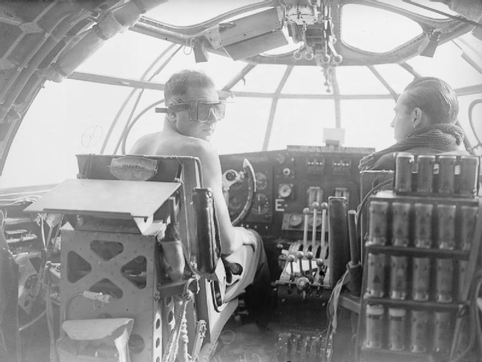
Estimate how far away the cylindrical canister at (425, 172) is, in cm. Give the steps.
Edge pixels: (426, 155), (425, 193)
Actual size ≈ 11.6 cm
Size in the image = √((426 − 425)² + (193 − 155)²) = 38 px
Focal length ≈ 450 px
Distance = focal length × actual size ÷ size in the image = 450 × 11.6 ÷ 38 = 137.4 cm
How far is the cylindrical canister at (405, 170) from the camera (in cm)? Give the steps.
Edge pixels: (405, 152), (402, 193)
Actual size ≈ 12.4 cm
Size in the image = √((405 − 402)² + (193 − 152)²) = 41 px
Distance = focal length × actual size ÷ size in the image = 450 × 12.4 ÷ 41 = 136.1 cm
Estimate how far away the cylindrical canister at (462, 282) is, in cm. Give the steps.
Edge pixels: (462, 260), (460, 299)
Actual size ≈ 11.7 cm
Size in the image = √((462 − 460)² + (299 − 260)²) = 39 px
Distance = focal length × actual size ÷ size in the image = 450 × 11.7 ÷ 39 = 135.0 cm
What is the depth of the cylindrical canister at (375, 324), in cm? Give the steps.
Edge pixels: (375, 304), (373, 349)
Actual size ≈ 13.9 cm
Size in the image = √((375 − 373)² + (349 − 304)²) = 45 px
Distance = focal length × actual size ÷ size in the image = 450 × 13.9 ÷ 45 = 139.0 cm
